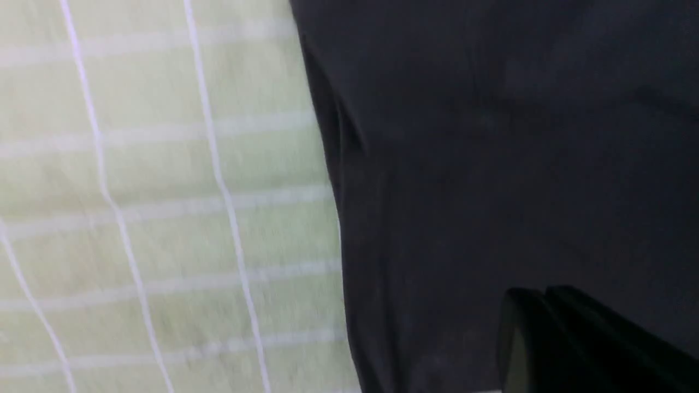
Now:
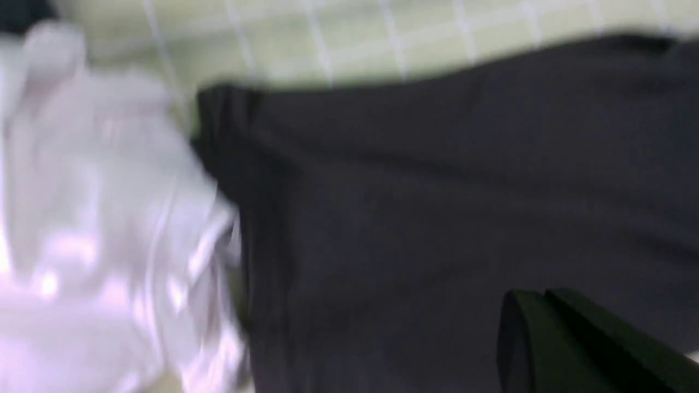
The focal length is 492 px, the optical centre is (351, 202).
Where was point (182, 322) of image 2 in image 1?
out of view
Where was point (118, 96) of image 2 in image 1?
out of view
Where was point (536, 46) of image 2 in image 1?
out of view
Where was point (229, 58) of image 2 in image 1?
out of view
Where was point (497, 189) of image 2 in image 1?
out of view
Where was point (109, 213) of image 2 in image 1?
out of view
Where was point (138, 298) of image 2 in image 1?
out of view
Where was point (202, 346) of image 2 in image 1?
out of view
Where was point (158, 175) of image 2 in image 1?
out of view
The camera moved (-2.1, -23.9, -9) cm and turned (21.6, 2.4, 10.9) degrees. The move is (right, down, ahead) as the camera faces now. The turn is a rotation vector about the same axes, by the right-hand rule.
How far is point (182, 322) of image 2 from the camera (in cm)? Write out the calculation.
In image 1: out of view, so can't triangulate
Estimated depth ≈ 23.7 cm
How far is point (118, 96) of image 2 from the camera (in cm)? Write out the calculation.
In image 1: out of view, so can't triangulate
Estimated depth ≈ 24.8 cm
